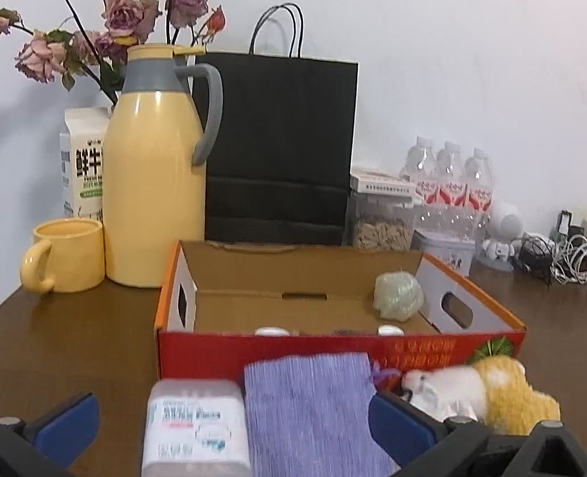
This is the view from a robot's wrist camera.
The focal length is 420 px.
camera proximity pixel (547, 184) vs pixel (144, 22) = pixel (144, 22)
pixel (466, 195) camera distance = 77.3 centimeters
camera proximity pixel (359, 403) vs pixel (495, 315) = pixel (359, 403)
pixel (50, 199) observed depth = 72.8 centimeters
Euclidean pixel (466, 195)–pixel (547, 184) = 26.3 centimeters
